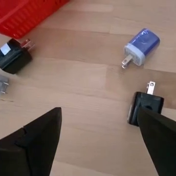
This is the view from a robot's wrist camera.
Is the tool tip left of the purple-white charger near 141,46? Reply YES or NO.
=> YES.
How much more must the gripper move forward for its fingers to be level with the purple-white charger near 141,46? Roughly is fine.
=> 10cm.
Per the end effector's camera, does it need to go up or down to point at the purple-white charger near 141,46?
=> Up.
